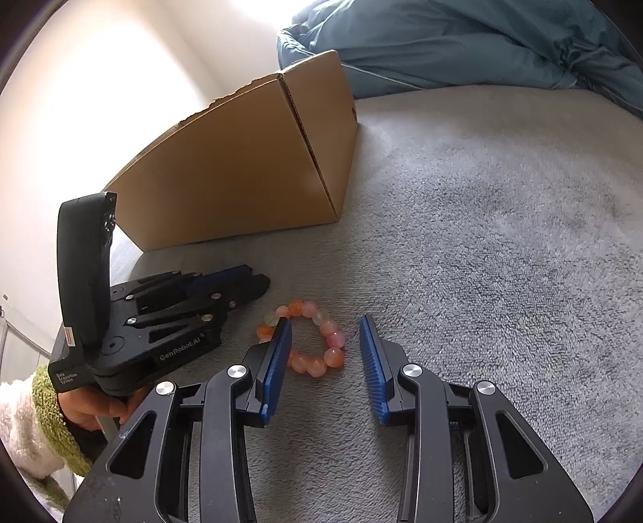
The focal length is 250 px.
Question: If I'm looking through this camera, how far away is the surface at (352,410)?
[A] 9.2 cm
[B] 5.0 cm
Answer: A

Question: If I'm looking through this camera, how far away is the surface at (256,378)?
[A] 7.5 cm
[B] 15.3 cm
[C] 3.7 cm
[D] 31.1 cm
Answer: A

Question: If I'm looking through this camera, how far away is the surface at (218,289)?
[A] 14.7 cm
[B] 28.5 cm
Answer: A

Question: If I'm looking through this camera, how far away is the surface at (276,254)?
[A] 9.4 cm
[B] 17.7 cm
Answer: B

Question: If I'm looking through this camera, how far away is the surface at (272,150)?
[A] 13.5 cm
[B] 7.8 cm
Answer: A

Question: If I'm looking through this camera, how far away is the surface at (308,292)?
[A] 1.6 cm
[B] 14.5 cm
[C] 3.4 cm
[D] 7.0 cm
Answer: B

